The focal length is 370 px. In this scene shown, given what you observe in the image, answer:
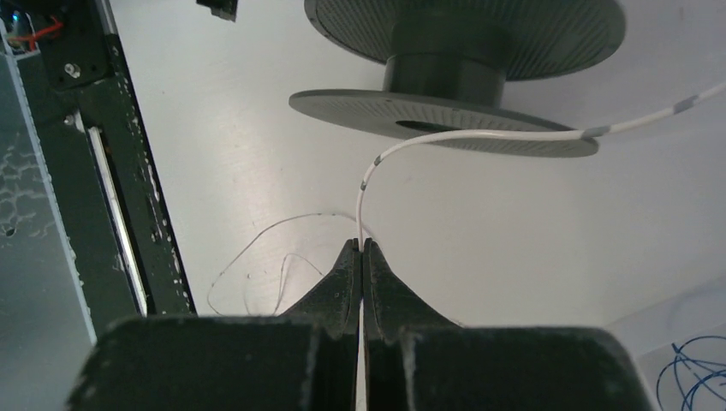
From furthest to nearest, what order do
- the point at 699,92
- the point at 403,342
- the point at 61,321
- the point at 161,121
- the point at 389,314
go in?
the point at 61,321, the point at 161,121, the point at 699,92, the point at 389,314, the point at 403,342

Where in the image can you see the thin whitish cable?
(479, 135)

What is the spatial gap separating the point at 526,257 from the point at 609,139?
0.132 metres

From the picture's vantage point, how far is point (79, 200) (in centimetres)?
40.1

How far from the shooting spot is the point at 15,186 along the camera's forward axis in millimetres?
410

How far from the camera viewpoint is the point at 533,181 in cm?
34.7

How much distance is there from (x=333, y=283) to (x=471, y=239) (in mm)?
284

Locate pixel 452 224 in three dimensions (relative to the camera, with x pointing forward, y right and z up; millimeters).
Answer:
(359, 84, -19)

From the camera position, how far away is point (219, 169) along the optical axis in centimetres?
38.4

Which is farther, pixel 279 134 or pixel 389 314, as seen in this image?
pixel 279 134

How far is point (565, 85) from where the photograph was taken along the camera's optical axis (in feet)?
1.109

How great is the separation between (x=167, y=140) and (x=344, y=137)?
19.1 centimetres

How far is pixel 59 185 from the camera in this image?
40.2 cm

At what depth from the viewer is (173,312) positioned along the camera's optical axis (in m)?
0.399

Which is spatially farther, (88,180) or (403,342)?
(88,180)

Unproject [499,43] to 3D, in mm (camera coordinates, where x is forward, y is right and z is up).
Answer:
(215, 78, 95)

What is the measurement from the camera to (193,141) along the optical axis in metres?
0.385

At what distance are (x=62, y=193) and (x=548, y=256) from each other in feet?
1.691
